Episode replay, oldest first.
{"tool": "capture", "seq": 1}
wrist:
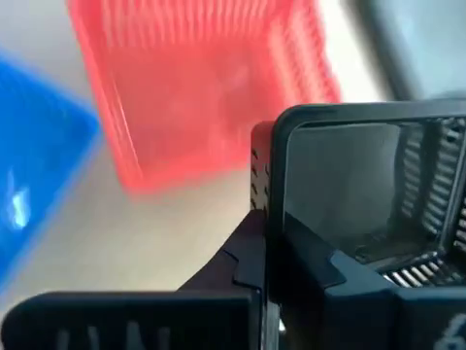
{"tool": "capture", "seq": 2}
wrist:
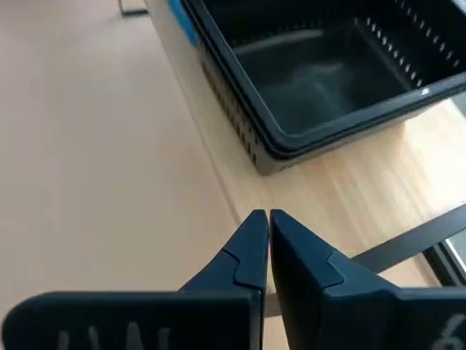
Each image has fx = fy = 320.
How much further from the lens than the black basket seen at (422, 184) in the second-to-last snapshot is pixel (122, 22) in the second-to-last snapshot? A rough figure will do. It's 32 mm deeper.
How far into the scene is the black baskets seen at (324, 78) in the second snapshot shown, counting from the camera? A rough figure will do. It's 227 mm away.
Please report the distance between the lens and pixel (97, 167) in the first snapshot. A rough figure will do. 207 mm.
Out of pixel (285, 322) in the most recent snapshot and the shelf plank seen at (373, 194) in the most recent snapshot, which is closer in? Should be pixel (285, 322) in the most recent snapshot.
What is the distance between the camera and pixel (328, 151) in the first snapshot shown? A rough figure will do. 139 mm or so.
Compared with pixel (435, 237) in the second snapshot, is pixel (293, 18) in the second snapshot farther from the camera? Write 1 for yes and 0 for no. 1
